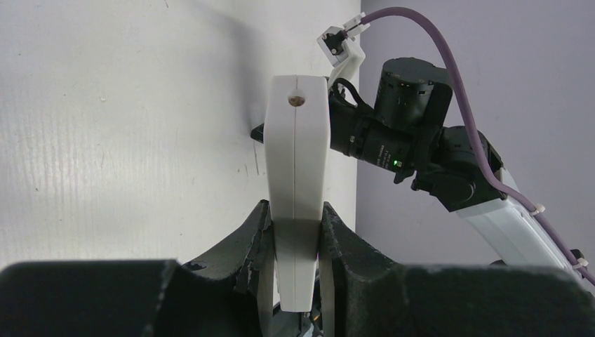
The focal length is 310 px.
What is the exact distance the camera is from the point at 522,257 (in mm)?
336

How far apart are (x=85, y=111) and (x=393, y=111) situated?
0.917ft

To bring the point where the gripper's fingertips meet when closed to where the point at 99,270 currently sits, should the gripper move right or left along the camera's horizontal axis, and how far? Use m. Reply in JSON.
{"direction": "left", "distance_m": 0.019}

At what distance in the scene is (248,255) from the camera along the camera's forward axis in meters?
0.079

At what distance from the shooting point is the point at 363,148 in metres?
0.344

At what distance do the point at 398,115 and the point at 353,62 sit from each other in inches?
3.50

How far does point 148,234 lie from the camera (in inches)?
11.46

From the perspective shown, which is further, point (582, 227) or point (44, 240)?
point (582, 227)

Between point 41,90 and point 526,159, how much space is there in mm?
885

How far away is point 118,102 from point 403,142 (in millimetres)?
282

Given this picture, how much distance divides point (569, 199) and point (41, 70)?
945 millimetres

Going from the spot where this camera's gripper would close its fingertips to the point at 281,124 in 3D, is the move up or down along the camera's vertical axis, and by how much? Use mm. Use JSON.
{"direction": "up", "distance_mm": 32}

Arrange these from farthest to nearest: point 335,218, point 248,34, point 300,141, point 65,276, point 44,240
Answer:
1. point 248,34
2. point 44,240
3. point 335,218
4. point 300,141
5. point 65,276

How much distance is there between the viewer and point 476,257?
78.5 centimetres

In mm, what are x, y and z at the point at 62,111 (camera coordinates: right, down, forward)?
(-181, -45, 218)

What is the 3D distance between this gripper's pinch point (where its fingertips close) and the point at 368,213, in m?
0.798

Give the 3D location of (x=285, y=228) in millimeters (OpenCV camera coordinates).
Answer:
(-6, 22, 115)

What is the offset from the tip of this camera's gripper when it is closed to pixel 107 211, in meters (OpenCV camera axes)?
(-0.168, 0.016, 0.104)

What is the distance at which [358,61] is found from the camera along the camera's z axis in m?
0.347

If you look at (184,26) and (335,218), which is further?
(184,26)

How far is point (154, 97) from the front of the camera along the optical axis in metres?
0.286

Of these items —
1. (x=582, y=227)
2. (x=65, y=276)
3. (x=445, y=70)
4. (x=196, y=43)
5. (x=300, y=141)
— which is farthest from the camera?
(x=582, y=227)

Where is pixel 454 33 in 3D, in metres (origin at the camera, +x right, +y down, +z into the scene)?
(0.391, -0.354, 0.746)

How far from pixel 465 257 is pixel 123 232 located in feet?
2.721

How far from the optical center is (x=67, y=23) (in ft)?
0.712

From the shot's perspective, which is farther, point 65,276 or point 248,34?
point 248,34

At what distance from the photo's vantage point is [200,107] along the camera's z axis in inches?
13.32
